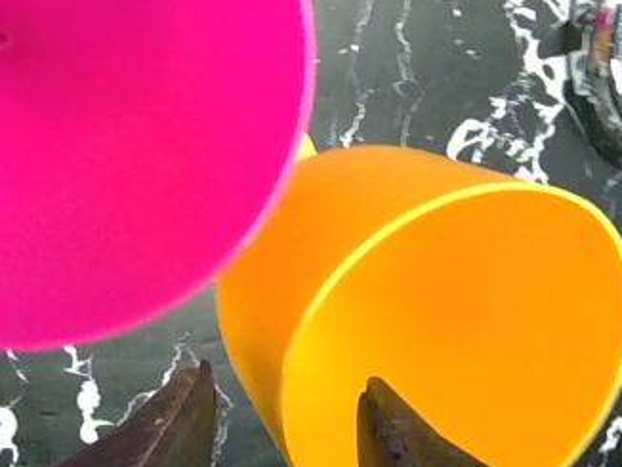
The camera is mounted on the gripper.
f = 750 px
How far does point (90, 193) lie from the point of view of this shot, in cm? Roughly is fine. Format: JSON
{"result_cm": 15}
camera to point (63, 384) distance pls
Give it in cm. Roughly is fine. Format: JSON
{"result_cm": 29}
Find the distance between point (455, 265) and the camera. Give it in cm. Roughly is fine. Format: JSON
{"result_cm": 20}
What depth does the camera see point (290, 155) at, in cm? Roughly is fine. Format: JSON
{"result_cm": 12}
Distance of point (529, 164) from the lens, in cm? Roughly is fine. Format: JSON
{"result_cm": 35}
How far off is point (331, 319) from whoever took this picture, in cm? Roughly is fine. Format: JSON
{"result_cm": 22}
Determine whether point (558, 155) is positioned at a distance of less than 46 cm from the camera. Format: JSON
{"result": true}
